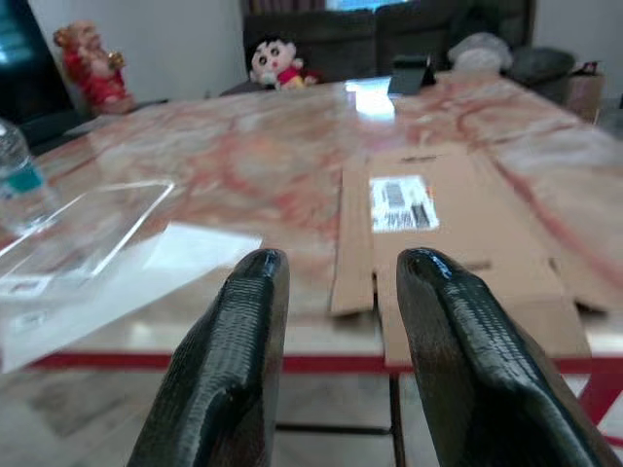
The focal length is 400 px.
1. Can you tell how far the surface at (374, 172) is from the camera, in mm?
Along the camera's viewing axis, the surface at (374, 172) is 398 mm out.
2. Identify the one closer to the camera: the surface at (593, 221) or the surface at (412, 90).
The nearer to the camera, of the surface at (593, 221) and the surface at (412, 90), is the surface at (593, 221).
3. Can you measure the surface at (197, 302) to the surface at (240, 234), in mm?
Taking depth into account, the surface at (197, 302) and the surface at (240, 234) are 87 mm apart.
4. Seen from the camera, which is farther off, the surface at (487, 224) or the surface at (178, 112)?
In this photo, of the surface at (487, 224) and the surface at (178, 112), the more distant one is the surface at (178, 112).
